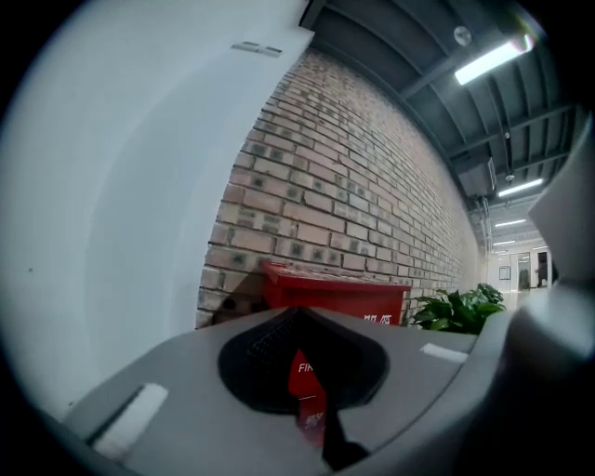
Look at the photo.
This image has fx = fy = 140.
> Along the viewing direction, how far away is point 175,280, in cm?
28.3 cm.
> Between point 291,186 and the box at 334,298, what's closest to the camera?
The box at 334,298.
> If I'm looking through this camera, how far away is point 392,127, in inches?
33.7 in.
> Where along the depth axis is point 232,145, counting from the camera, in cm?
36.4 cm.
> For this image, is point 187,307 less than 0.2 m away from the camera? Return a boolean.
False
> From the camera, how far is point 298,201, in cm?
44.4 cm.
